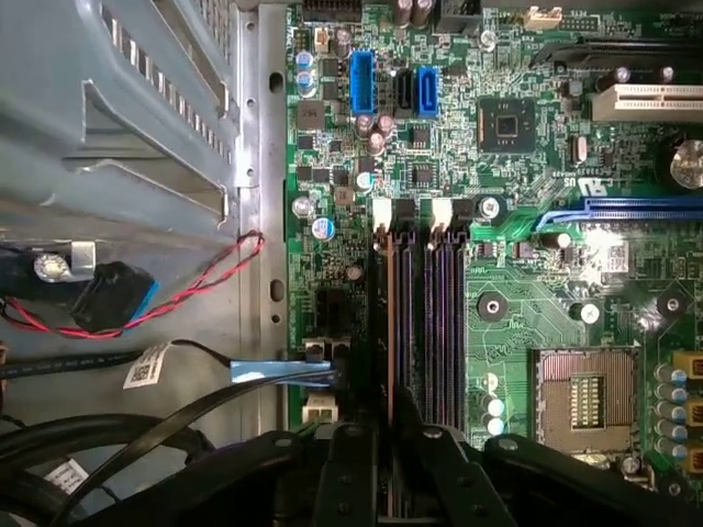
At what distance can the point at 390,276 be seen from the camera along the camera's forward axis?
14.9 cm

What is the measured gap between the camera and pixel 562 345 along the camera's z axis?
17.4 centimetres

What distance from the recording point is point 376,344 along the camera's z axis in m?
0.156

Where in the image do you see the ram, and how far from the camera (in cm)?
[390,328], 14.7 cm

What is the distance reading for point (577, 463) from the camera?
96 millimetres

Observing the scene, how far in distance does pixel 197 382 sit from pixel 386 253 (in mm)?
96

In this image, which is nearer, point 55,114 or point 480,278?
point 55,114

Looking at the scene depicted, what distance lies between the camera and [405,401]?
141 mm

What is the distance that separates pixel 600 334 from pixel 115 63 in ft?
0.605

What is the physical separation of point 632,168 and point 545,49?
0.060 m

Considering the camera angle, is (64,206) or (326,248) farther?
(326,248)

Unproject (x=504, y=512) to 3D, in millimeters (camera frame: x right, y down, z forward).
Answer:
(27, 44, 77)

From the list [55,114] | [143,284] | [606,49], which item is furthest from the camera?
[606,49]

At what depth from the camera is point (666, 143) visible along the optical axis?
174 millimetres

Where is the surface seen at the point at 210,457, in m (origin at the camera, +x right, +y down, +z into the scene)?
(-0.032, 0.043, 0.097)

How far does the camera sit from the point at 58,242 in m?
0.107

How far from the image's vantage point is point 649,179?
17.5 cm

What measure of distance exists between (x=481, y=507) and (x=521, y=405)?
0.342 ft
